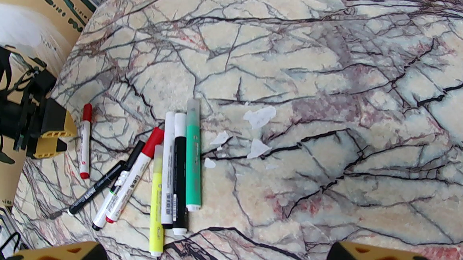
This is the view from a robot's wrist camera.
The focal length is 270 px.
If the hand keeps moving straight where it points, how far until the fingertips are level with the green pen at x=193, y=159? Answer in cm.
17.1 centimetres

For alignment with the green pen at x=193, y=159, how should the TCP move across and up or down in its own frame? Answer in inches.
left 1.2 inches, down 3.6 inches

